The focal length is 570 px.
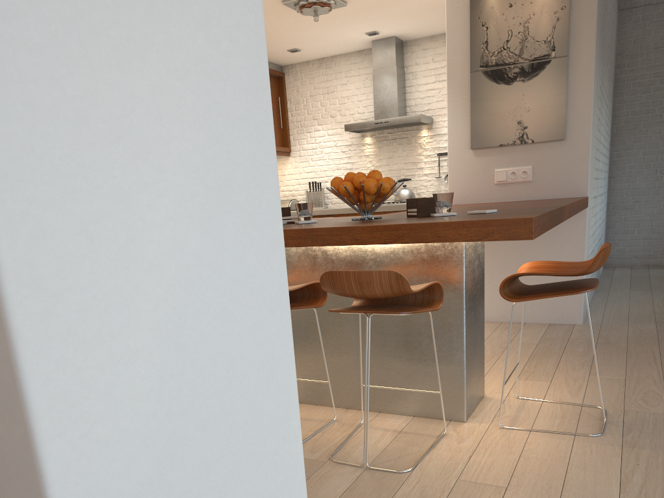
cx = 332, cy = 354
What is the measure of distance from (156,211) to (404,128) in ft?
23.4

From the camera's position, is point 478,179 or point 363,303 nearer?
point 363,303

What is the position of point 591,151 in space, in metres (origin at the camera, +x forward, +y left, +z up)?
(3.96, -1.82, 1.42)

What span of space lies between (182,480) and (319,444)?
1.80 meters

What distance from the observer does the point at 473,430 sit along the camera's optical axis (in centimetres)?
249

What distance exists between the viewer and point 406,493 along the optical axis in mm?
1997

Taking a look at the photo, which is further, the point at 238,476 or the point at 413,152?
the point at 413,152

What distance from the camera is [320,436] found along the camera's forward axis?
2.53 meters

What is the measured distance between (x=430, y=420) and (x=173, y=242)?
2.13 metres

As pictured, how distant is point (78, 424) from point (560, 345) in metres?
3.61

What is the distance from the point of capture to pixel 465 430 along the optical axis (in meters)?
2.49

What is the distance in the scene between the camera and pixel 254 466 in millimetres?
813

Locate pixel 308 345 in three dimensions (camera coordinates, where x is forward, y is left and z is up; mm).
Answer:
(2851, 116, 46)

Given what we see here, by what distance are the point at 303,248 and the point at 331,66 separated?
18.5ft

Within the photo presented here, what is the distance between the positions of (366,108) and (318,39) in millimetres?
1066

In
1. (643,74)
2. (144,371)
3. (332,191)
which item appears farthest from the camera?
(643,74)

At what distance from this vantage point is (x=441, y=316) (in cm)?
249

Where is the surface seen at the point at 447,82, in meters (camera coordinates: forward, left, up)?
(4.18, -0.86, 2.01)

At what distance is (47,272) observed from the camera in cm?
50

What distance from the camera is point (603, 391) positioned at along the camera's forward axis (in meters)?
2.83

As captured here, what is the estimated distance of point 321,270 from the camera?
271cm

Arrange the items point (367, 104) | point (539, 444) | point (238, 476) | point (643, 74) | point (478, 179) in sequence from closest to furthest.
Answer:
1. point (238, 476)
2. point (539, 444)
3. point (478, 179)
4. point (643, 74)
5. point (367, 104)
